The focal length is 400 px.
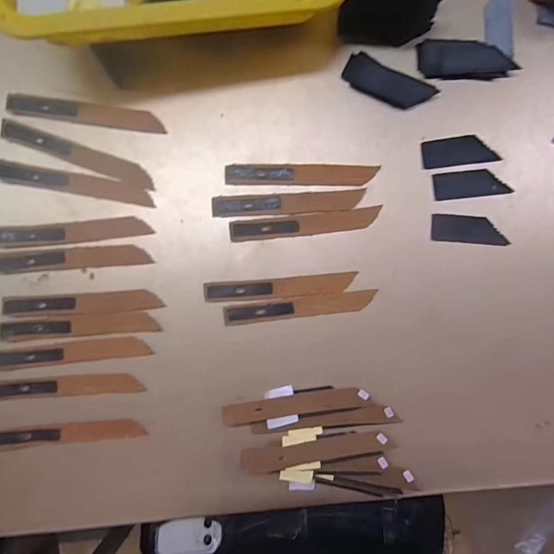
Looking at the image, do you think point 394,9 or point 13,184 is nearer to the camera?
point 394,9

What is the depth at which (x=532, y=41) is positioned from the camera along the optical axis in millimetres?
340

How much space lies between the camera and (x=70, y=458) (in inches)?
12.99

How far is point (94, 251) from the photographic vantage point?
0.34 metres

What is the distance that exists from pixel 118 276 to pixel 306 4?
0.806ft

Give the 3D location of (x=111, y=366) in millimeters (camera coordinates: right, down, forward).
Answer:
(-135, 75, 333)

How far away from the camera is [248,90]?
1.135 feet

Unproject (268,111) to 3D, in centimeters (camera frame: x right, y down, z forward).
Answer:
(-0.6, -13.6, 34.3)

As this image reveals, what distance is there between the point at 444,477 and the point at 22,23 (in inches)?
17.58

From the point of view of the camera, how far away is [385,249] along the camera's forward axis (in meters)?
0.33

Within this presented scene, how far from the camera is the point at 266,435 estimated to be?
0.33 meters

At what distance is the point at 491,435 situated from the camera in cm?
32.2

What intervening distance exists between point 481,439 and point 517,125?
0.879 ft

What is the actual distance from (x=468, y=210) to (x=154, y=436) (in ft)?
1.07

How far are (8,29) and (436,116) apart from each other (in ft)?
1.02

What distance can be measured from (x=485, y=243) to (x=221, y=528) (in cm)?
35.8

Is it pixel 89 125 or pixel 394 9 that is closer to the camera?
pixel 394 9

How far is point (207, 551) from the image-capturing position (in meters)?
0.36

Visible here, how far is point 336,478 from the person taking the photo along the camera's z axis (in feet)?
1.04

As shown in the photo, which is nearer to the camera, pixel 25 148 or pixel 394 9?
pixel 394 9

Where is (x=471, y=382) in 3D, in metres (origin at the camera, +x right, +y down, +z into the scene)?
(0.170, 0.092, 0.331)
